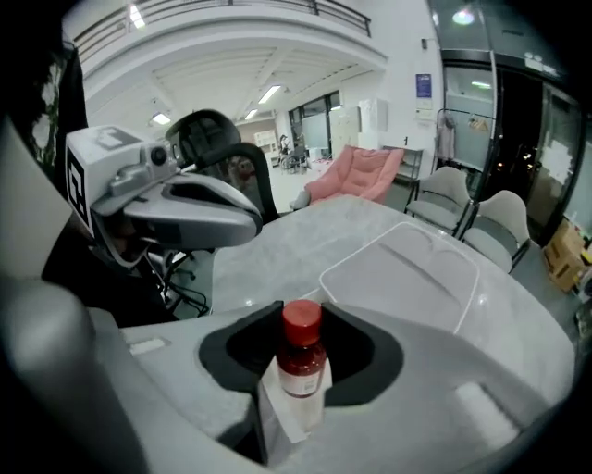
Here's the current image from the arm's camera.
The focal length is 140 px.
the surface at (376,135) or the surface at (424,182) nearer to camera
the surface at (424,182)
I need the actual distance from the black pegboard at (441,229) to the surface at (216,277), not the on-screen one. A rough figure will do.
can't see any black pegboard
